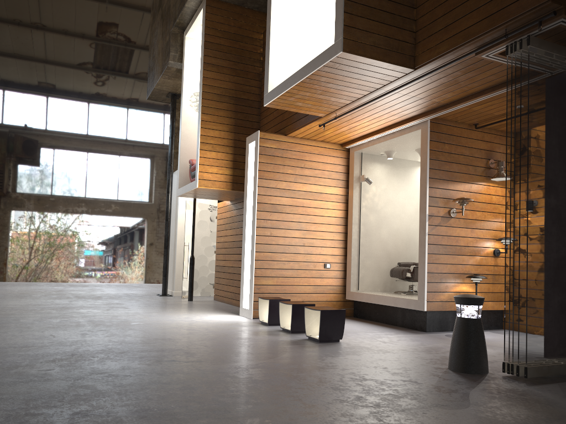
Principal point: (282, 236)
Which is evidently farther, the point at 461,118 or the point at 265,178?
the point at 265,178

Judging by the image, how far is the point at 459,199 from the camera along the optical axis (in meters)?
6.78

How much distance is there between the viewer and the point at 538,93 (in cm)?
431

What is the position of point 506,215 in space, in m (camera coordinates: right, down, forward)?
(2.01, -0.19, 4.40)

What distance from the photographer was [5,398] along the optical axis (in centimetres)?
313

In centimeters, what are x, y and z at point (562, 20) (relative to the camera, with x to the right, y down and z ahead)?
(229, -177, 401)

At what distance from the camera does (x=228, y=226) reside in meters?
10.7

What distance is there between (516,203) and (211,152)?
19.1 feet

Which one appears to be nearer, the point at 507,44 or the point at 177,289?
the point at 507,44

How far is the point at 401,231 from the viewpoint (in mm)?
8990

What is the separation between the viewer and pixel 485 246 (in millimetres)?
7314

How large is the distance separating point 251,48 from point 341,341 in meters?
6.06

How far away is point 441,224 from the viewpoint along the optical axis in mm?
6968

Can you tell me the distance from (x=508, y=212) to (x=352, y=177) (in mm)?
4341

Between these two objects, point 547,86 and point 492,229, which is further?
point 492,229

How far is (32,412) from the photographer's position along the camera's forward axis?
288 cm

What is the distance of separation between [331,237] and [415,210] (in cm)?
179

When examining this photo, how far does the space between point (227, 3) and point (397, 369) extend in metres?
7.57

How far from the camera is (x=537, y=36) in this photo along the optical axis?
444 cm

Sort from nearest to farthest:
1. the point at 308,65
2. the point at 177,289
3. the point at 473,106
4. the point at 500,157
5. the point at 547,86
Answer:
1. the point at 547,86
2. the point at 308,65
3. the point at 473,106
4. the point at 500,157
5. the point at 177,289

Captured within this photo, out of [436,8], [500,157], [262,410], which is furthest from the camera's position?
[500,157]

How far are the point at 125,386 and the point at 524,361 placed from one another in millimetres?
3306

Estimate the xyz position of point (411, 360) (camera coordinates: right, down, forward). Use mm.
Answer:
(1275, 1235, 4858)
